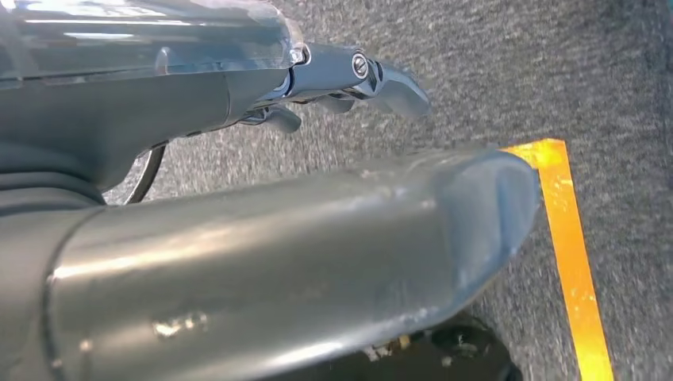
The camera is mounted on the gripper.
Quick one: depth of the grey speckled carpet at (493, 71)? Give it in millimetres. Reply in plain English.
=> The grey speckled carpet at (493, 71) lies at roughly 280 mm from the camera.
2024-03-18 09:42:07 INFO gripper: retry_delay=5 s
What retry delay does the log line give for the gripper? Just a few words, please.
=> 5 s
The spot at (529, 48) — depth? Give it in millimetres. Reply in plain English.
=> From where the picture was taken, the spot at (529, 48) is about 269 mm away.
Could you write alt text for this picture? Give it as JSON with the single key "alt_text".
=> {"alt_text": "Close-up of grey robotic fingers above a speckled floor marked with a bright strip of tape"}
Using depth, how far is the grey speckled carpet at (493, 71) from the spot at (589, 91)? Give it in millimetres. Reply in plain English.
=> The 3D distance between the grey speckled carpet at (493, 71) and the spot at (589, 91) comes to 70 mm.
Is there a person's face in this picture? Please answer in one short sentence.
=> No, there is no face in view.
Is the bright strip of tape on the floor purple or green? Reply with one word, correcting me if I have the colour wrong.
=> Orange
